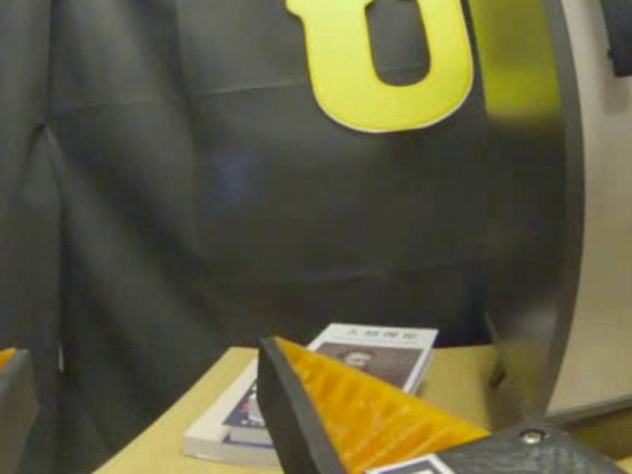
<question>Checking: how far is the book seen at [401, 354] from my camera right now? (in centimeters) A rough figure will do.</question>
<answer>~73 centimeters</answer>
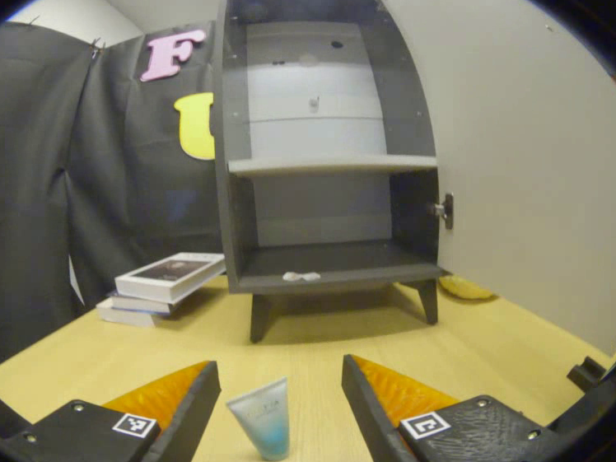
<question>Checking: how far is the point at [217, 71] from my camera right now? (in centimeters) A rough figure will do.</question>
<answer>~24 centimeters</answer>
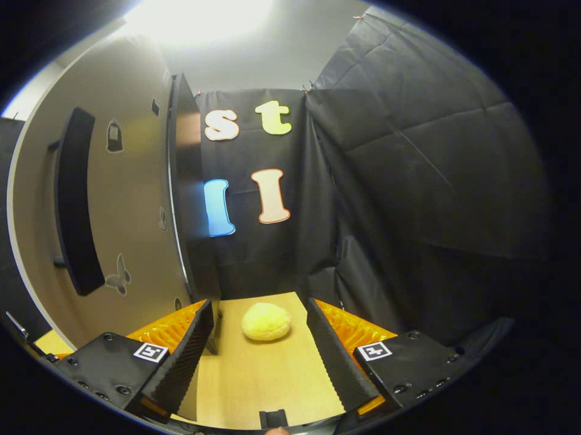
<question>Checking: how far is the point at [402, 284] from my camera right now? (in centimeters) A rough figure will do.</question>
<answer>~58 centimeters</answer>
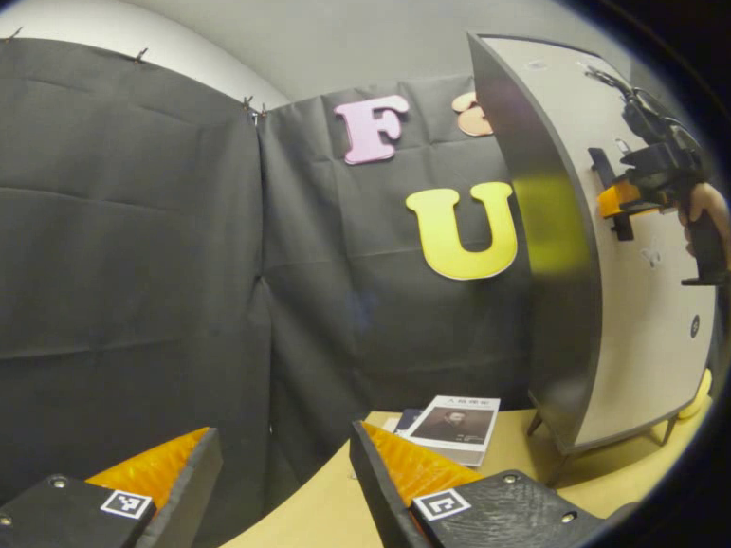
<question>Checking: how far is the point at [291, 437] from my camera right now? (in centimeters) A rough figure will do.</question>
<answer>~98 centimeters</answer>
